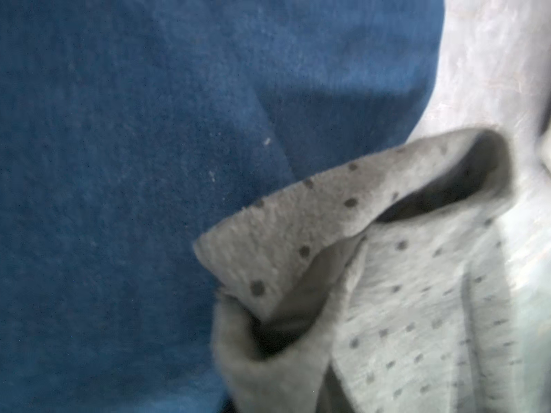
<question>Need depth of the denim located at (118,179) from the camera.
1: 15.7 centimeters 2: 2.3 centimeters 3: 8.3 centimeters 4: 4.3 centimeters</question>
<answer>3</answer>
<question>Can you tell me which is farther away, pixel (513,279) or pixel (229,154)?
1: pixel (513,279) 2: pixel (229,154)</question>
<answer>1</answer>
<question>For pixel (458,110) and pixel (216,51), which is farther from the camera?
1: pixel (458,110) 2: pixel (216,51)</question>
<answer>1</answer>
